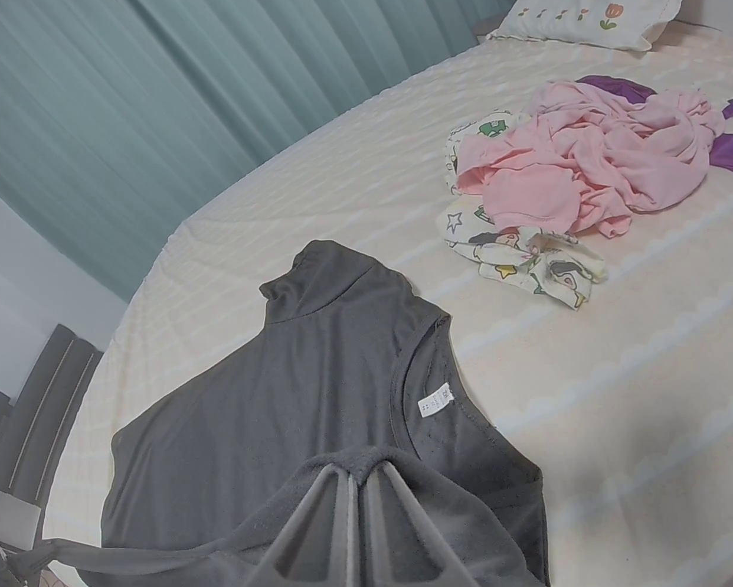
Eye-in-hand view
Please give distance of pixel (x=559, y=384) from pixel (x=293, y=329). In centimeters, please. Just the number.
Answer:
30.7
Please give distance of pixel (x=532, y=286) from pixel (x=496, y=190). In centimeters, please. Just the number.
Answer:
11.1
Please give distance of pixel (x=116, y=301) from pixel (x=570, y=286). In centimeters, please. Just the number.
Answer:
284.8
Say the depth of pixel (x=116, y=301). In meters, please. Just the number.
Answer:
2.036
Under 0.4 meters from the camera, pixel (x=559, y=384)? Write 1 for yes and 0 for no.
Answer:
1
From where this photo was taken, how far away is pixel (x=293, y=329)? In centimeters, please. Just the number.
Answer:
39.4
